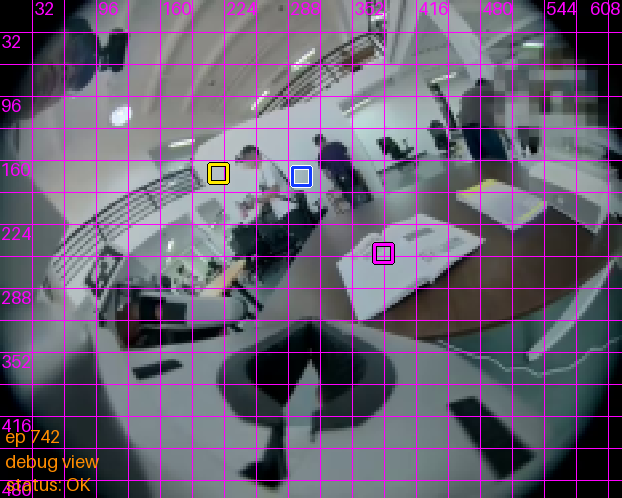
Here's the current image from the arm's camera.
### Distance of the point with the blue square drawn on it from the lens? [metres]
2.72

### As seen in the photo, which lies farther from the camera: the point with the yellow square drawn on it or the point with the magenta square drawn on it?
point with the yellow square drawn on it

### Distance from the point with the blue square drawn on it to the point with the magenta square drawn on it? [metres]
2.76

